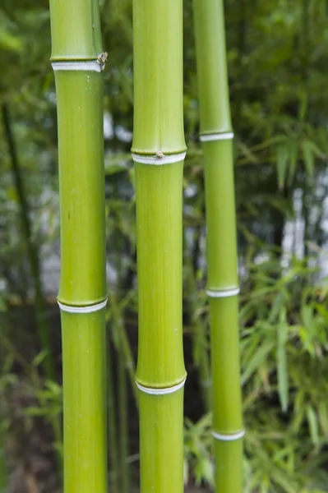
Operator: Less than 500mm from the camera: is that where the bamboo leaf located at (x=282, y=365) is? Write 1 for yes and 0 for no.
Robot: 0
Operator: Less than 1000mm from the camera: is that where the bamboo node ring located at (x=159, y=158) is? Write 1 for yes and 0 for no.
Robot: 1
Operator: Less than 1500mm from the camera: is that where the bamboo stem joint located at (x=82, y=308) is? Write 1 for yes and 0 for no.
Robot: 1
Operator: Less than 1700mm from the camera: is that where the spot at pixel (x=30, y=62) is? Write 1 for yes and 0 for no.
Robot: 1
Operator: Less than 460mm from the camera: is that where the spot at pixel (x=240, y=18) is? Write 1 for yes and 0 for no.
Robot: 0
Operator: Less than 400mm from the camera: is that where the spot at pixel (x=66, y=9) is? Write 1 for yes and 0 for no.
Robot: 0
